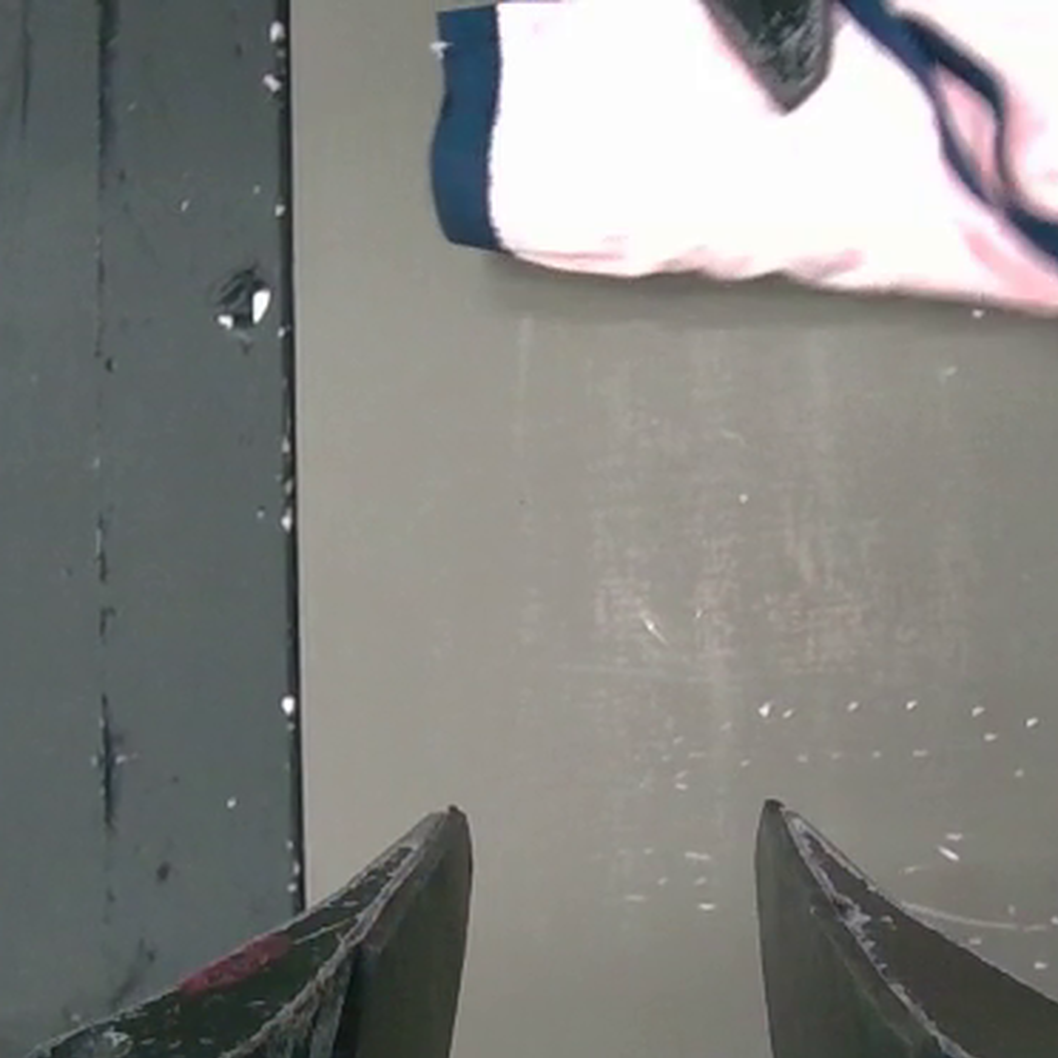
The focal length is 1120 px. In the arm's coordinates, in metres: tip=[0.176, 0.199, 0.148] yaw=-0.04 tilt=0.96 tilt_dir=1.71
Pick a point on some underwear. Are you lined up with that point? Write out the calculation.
Underwear: pixel (1011, 155)
Going straight down, the gripper lands at: (749, 805)
Gap right in the image ≈ 0.065 m
Gap up in the image ≈ 0.152 m
Image right, in the arm's axes = (cos(yaw), sin(yaw)) = (cos(-0.04), sin(-0.04)) = (0.999, -0.040)
Image up, in the arm's axes = (-sin(yaw), cos(yaw)) = (0.040, 0.999)
Move = gap right * image right + gap up * image up = 0.065 * (0.999, -0.040) + 0.152 * (0.040, 0.999) = (0.071, 0.149) m
New position = tip + move = (0.176, 0.199) + (0.071, 0.149) = (0.247, 0.348) m
Distance to move = sqrt(0.071^2 + 0.149^2) = 0.165 m
Lined up (within 0.02 m)? 0.165 >= 0.02, so no
